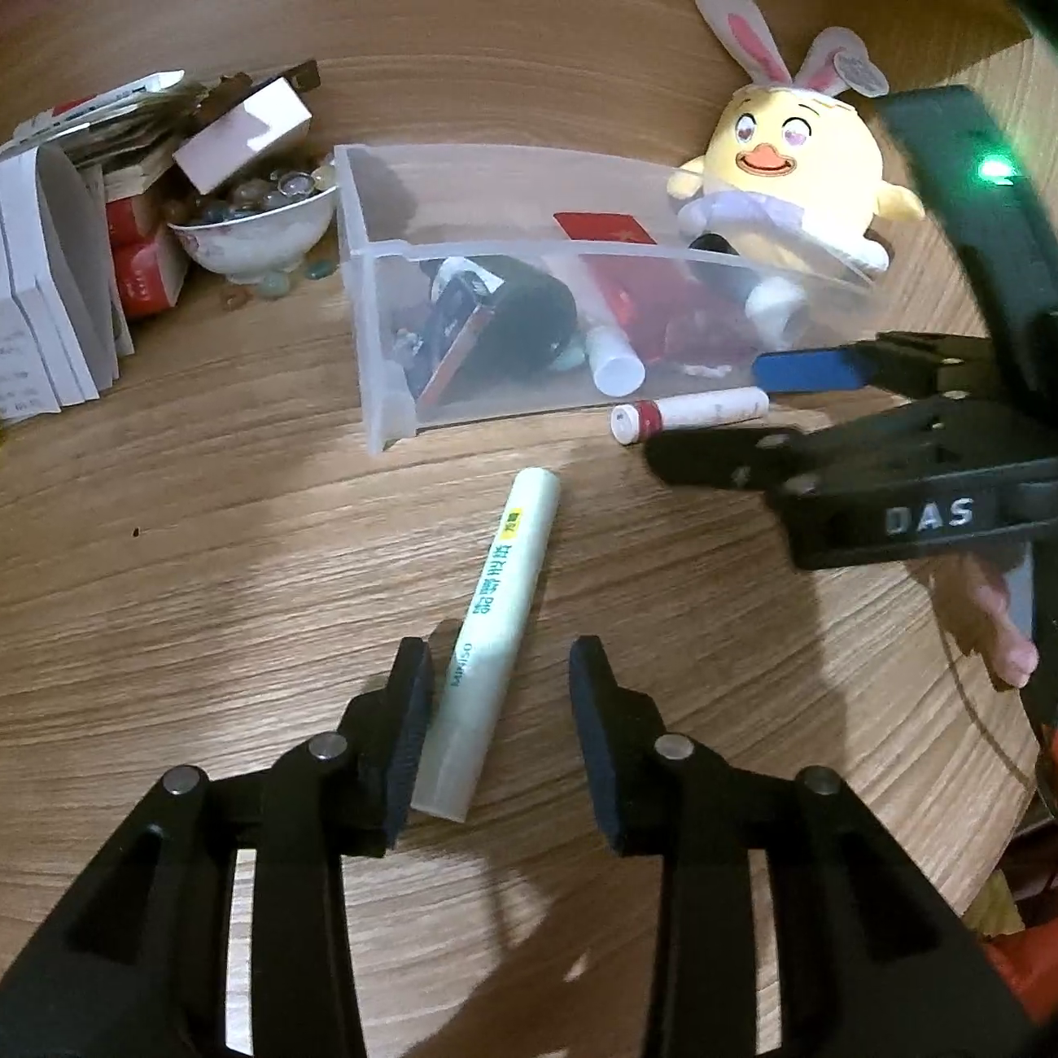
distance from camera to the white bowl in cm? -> 21.0 cm
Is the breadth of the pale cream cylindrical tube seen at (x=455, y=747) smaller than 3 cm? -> Yes
